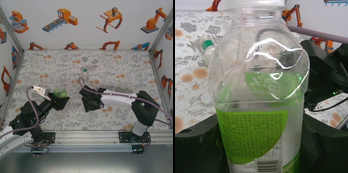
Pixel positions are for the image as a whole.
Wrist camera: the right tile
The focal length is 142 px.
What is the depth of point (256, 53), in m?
0.073
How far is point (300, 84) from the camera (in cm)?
7.6
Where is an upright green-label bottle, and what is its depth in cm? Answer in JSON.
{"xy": [255, 108], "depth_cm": 7.0}
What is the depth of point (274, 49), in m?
0.075
